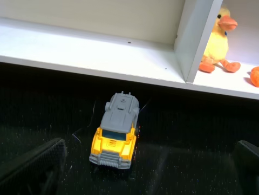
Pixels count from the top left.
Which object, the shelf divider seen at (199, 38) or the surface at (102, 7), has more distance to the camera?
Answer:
the surface at (102, 7)
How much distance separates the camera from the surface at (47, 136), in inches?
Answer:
11.2 inches
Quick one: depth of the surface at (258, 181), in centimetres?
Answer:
8.0 centimetres
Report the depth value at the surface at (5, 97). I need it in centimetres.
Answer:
35.1 centimetres
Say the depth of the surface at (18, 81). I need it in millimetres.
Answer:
398 millimetres
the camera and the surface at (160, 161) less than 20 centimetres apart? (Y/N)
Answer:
N
